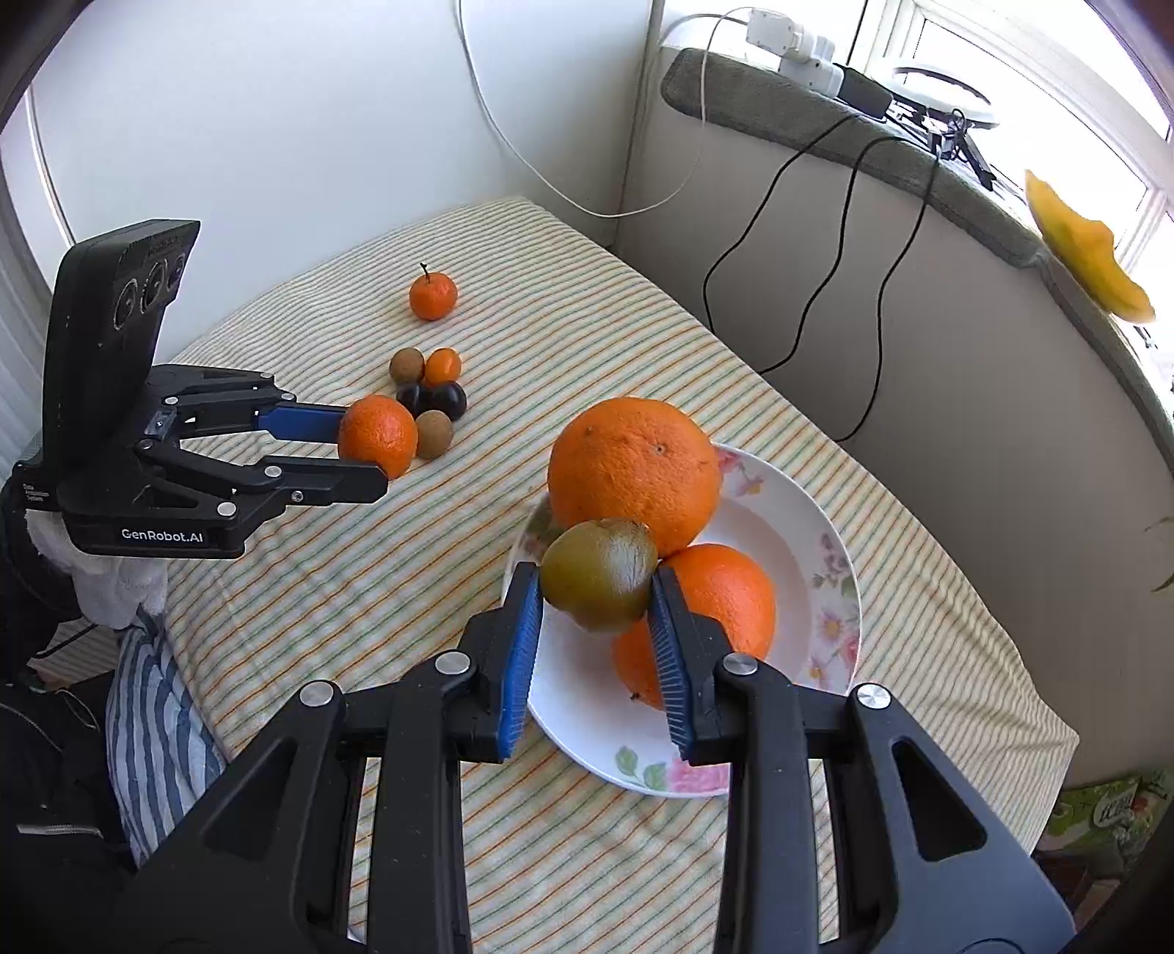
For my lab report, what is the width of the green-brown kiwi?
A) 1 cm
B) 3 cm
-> B) 3 cm
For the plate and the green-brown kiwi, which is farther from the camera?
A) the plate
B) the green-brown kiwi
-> A) the plate
